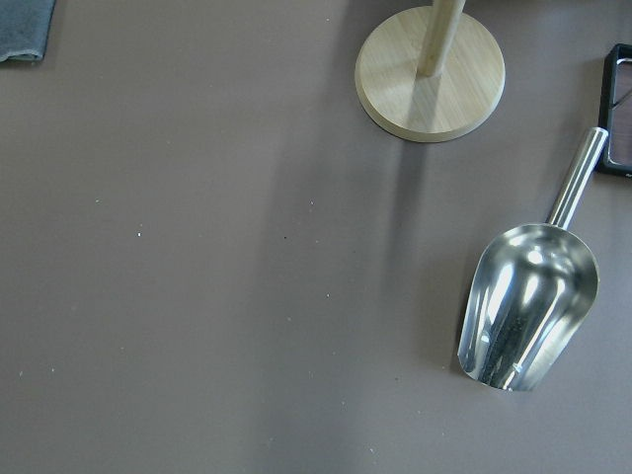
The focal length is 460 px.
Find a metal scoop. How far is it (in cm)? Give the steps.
Position in the image: (536, 278)
Edge pixels: (506, 232), (595, 292)
Size in pixels = √((595 - 506)² + (292 - 232)²) = 107 px
Physical size ≈ 8.5 cm
Depth = focal length · physical size / size in pixels = 460 · 8.5 / 107 = 36.5 cm
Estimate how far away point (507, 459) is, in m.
0.389
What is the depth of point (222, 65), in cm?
49.8
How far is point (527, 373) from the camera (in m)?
0.385
